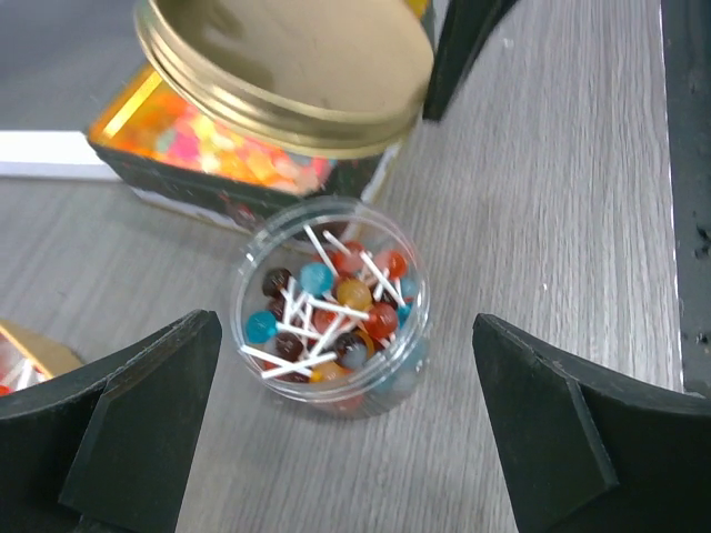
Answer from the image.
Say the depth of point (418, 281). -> 6.8 inches
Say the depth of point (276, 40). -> 4.3 inches
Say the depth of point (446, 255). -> 9.2 inches
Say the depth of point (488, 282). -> 8.7 inches
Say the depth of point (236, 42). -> 4.2 inches
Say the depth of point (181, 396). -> 4.6 inches
